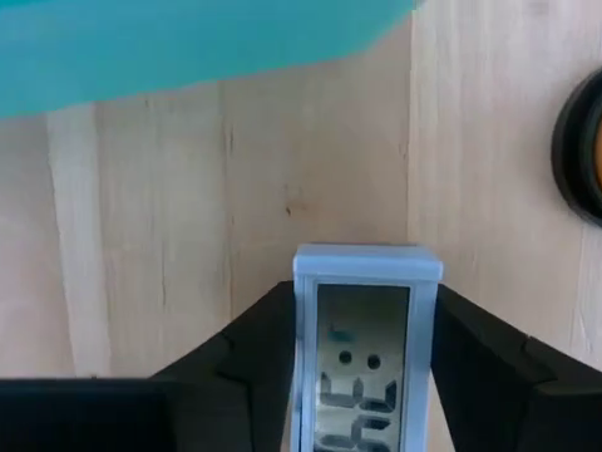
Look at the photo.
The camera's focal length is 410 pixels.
<question>What is the depth value of the spot at pixel column 233, row 357? (in centimetres)</question>
<answer>It's about 6.6 centimetres away.</answer>
<question>Between the spot at pixel column 543, row 426 and the small lavender digital clock at pixel column 366, row 358, which is further from where the shot was taken?</question>
<answer>I think the small lavender digital clock at pixel column 366, row 358.</answer>
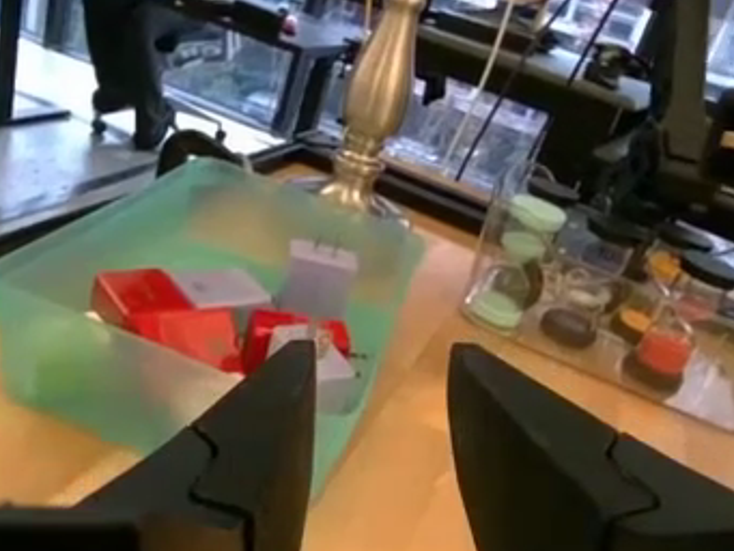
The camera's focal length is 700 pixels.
<question>What is the depth value of the green tray at pixel column 78, row 349? (in centimetres)</question>
<answer>It's about 30.8 centimetres away.</answer>
<question>Between the spot at pixel column 651, row 270 and the spot at pixel column 332, row 95, which is further from where the shot was taken?</question>
<answer>I think the spot at pixel column 332, row 95.</answer>
